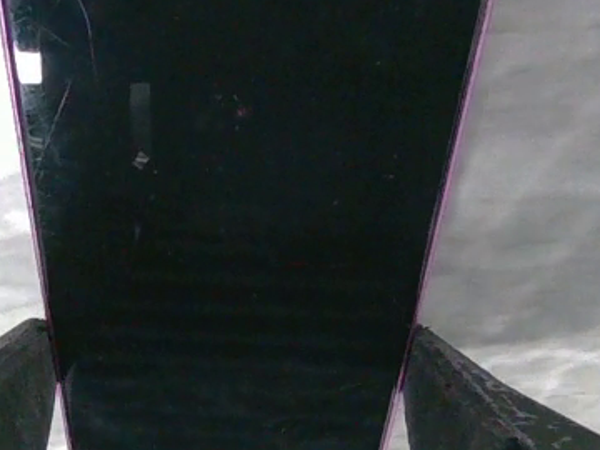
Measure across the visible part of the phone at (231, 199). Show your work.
Real size ≈ 7.1 cm
Edges: (29, 184), (438, 215)
Size in the image = √((438 − 29)² + (215 − 184)²) = 410 px
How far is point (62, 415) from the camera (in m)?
0.157
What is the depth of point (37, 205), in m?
0.128
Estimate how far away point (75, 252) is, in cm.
13.2
